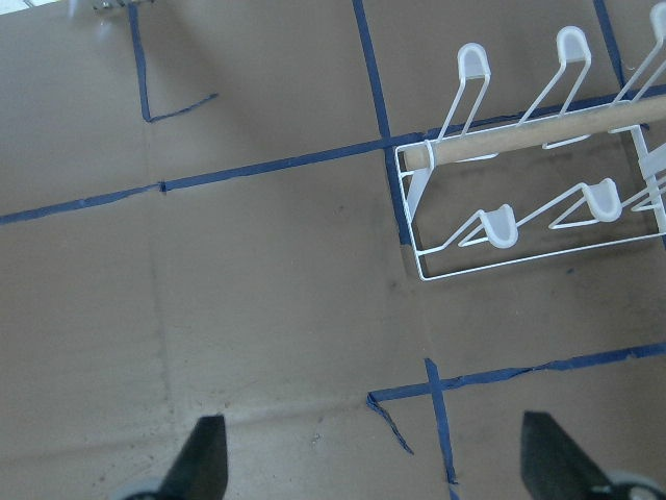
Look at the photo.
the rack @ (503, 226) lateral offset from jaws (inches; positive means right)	3.7
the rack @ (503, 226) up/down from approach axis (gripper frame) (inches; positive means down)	-2.2
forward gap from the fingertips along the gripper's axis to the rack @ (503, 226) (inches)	5.9
